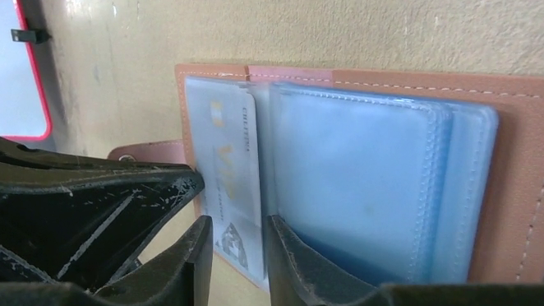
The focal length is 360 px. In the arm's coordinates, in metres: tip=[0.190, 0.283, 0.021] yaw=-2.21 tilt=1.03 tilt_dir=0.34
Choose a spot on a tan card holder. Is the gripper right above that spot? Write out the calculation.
Tan card holder: pixel (537, 103)
Spot straight below the gripper: (255, 216)
Offset right in the image ≈ 0.084 m
Offset up in the image ≈ 0.059 m
Image right, in the arm's axes = (cos(yaw), sin(yaw)) = (cos(-2.21), sin(-2.21)) = (-0.597, -0.803)
Image up, in the arm's axes = (-sin(yaw), cos(yaw)) = (0.803, -0.597)
Move = offset right * image right + offset up * image up = 0.084 * (-0.597, -0.803) + 0.059 * (0.803, -0.597) = (-0.003, -0.103) m
Goal = tip + move = (0.190, 0.283) + (-0.003, -0.103) = (0.187, 0.180) m
Distance to move = sqrt((-0.003)^2 + (-0.103)^2) = 0.103 m
Lined up (within 0.02 m)? 0.103 >= 0.02, so no
